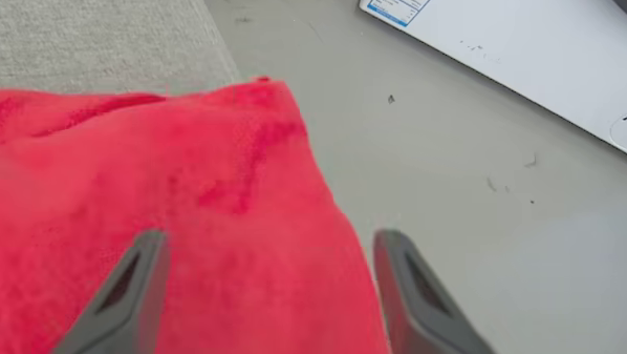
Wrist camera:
1. Let me check the distance from the point at column 612, row 173 to the point at column 341, row 330. (Unit: inches)
34.4 inches
2. Give me the depth of the point at column 612, row 173. (Unit: inches)
34.7 inches
3. depth from camera for the point at column 7, row 14
(Unit: inches)
7.1 inches
4. distance camera the point at column 237, row 131
(Unit: inches)
6.7 inches
5. I want to know how far the point at column 516, row 189 is from the camera. (Unit: inches)
30.2 inches
